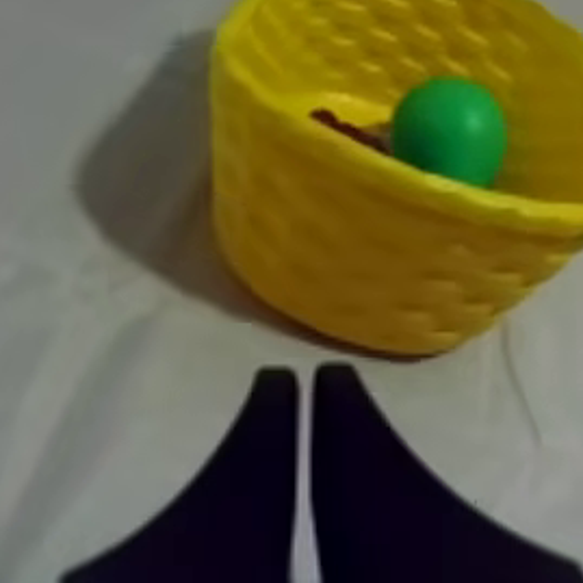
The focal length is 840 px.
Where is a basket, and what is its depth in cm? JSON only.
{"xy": [404, 191], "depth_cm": 31.1}
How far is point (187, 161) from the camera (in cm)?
45.7
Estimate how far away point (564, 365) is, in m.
0.410
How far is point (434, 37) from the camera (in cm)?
52.5
